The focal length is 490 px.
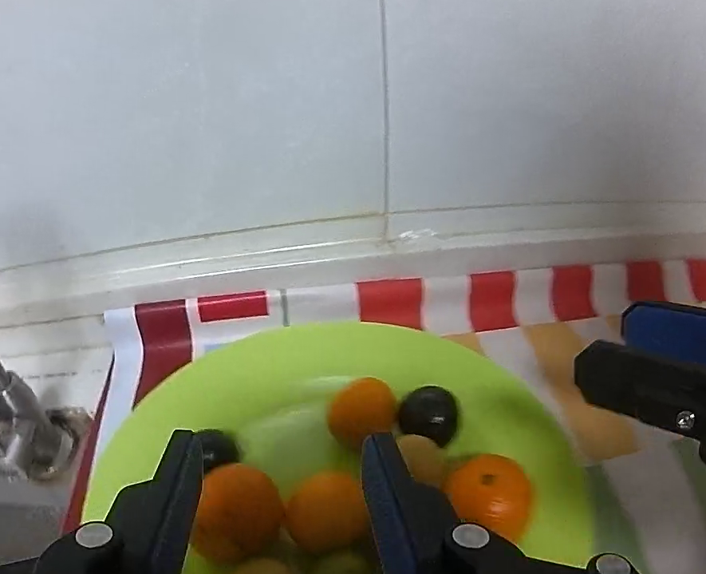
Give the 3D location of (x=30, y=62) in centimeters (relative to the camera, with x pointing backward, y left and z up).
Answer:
(-19.9, 16.4, 12.4)

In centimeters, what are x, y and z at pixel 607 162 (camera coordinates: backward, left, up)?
(-30.6, -18.1, 8.9)

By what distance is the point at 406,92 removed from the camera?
257 mm

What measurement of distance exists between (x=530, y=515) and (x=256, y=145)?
0.226m

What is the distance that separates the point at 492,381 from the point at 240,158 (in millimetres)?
180

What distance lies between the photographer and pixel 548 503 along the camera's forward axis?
7.38 inches

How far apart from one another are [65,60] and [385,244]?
0.704ft

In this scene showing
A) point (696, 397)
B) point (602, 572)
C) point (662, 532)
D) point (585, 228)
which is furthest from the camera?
point (585, 228)

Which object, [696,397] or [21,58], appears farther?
[21,58]

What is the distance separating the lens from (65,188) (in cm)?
24.5

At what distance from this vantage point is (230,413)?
9.20 inches

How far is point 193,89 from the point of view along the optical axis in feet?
0.762

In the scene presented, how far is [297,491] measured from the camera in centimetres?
17.8

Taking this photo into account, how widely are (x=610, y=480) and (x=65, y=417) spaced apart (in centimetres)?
30.7

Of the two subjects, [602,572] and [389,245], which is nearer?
[602,572]

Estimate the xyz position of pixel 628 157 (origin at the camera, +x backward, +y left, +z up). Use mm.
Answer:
(-306, -201, 94)

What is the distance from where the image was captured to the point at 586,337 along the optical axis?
298mm

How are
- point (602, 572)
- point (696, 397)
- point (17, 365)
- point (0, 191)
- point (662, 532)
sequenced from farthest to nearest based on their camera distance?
point (17, 365)
point (0, 191)
point (662, 532)
point (696, 397)
point (602, 572)

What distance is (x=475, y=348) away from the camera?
0.956 feet

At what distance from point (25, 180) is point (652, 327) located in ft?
1.023

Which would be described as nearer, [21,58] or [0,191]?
[21,58]

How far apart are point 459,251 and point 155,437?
20.9 cm

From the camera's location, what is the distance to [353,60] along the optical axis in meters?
0.241
